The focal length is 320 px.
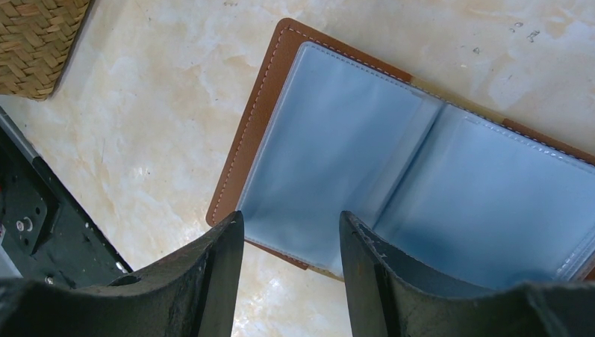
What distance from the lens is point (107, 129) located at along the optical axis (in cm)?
23.7

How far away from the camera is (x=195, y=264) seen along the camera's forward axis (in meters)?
0.09

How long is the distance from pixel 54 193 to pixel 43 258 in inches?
2.60

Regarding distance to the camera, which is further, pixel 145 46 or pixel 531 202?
pixel 145 46

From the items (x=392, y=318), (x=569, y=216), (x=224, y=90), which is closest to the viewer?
(x=392, y=318)

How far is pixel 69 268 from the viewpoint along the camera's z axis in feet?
0.92

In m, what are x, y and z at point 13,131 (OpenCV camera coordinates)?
(-0.256, -0.033, 0.291)

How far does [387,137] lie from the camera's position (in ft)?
0.44

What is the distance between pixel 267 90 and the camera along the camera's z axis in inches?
5.99

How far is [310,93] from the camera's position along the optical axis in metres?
0.13

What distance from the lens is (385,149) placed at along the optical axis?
137mm

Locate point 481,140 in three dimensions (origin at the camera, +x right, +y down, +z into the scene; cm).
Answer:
(7.2, -1.1, 12.4)

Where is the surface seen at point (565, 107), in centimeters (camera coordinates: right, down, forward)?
(10.1, -2.3, 12.0)

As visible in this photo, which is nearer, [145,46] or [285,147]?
[285,147]

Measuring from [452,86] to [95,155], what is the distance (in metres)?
0.25

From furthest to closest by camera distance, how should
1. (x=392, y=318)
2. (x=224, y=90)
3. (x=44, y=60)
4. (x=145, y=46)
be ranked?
(x=44, y=60), (x=145, y=46), (x=224, y=90), (x=392, y=318)

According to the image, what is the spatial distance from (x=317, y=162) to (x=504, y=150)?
0.07 metres

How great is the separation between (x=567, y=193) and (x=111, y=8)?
10.70 inches

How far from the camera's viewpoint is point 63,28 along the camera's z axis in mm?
220

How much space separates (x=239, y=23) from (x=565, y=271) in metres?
0.19

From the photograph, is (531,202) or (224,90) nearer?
(531,202)

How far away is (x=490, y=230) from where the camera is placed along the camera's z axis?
0.415ft

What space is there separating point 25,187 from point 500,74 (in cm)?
35.2
